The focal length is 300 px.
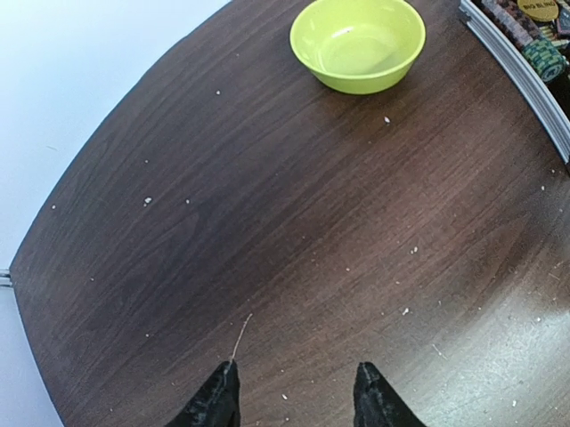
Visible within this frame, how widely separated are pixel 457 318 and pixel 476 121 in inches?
6.59

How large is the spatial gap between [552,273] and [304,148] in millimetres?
242

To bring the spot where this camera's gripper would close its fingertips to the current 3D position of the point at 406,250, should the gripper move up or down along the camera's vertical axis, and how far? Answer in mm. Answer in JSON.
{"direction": "up", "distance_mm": 32}

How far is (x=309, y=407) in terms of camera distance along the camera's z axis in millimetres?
215

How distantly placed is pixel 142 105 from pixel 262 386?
1.146ft

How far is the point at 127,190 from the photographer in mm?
309

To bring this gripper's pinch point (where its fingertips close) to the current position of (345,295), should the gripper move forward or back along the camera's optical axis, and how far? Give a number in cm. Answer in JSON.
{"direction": "forward", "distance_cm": 13.3}

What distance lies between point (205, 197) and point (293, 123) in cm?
10.8

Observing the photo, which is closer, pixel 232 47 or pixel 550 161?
pixel 550 161

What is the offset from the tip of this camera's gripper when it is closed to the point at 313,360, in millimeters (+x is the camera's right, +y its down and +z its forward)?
(16, 58, 129)

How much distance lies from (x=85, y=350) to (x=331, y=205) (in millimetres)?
345

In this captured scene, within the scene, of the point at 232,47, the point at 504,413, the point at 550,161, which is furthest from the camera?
the point at 232,47

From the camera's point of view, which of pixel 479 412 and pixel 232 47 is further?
pixel 232 47

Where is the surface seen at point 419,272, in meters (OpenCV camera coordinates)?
(0.097, 0.038, 0.213)

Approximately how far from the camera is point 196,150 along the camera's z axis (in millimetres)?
290

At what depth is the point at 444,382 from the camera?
0.625ft

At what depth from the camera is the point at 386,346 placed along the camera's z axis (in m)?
0.209

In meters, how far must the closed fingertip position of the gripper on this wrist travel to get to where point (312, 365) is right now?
0.144

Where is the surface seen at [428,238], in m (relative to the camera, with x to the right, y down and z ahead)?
(0.105, 0.013, 0.216)

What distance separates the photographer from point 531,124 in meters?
0.203

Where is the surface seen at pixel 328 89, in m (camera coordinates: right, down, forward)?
(0.034, -0.125, 0.262)

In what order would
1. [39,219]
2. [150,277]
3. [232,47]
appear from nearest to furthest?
[150,277] → [232,47] → [39,219]

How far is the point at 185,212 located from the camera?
0.918 ft

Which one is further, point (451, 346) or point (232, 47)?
point (232, 47)

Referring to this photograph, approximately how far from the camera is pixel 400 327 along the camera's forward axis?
0.209 metres

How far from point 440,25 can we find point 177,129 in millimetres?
308

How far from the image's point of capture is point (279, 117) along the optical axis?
10.63 inches
